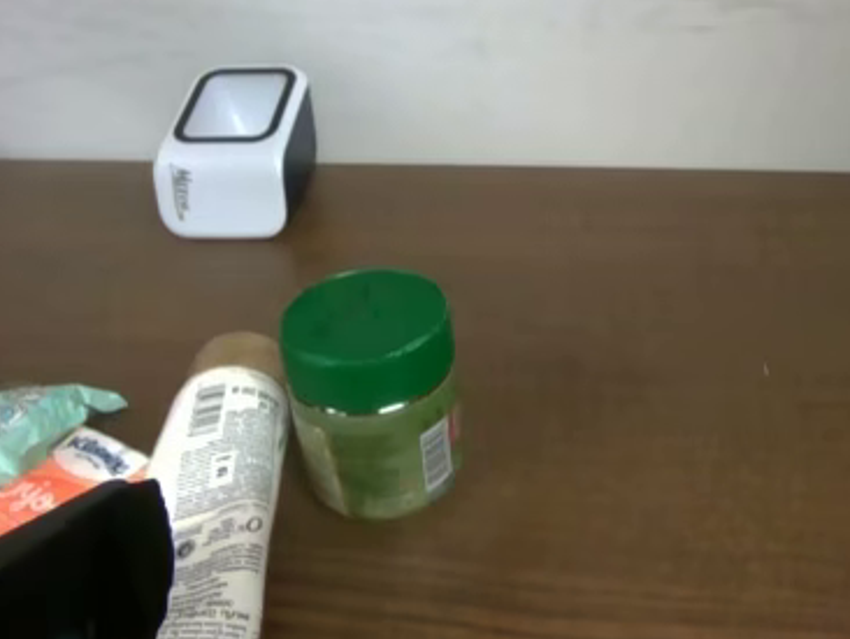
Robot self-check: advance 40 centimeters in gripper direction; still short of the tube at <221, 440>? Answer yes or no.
no
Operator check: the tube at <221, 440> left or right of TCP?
left
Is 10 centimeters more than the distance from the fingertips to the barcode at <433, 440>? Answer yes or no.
no
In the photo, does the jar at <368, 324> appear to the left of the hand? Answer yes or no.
yes
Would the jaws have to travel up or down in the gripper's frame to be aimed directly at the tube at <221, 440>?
down
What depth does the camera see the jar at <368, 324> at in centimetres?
roughly 28.6 centimeters
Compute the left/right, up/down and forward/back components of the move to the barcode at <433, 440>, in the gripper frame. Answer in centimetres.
left: 3.6 centimeters, then down: 11.9 centimeters, then forward: 16.7 centimeters
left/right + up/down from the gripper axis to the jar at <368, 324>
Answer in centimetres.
left: 6.0 centimeters, then down: 7.2 centimeters
